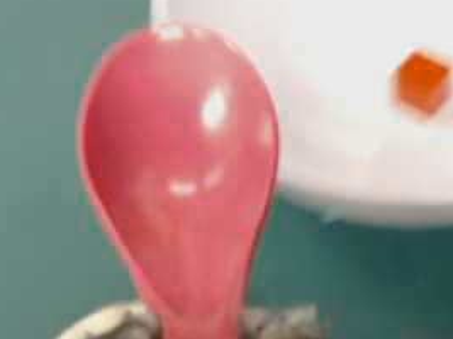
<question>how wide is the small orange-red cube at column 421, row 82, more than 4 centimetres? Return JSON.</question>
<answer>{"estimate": false}</answer>
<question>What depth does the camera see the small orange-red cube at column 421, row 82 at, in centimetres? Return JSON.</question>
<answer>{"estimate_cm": 33.2}</answer>
